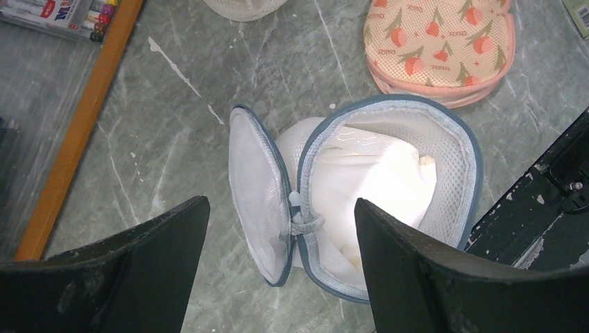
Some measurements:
How far across, left or right, is the laundry bag at x=391, y=152 from the jaws? To be in line with the laundry bag at x=391, y=152, the fingertips should slide 10.1 cm right.
How far ahead of the fingertips, in the direction they point, is the laundry bag at x=391, y=152? In the pointing direction, the distance still to close between the jaws and the laundry bag at x=391, y=152 is 11.9 cm.
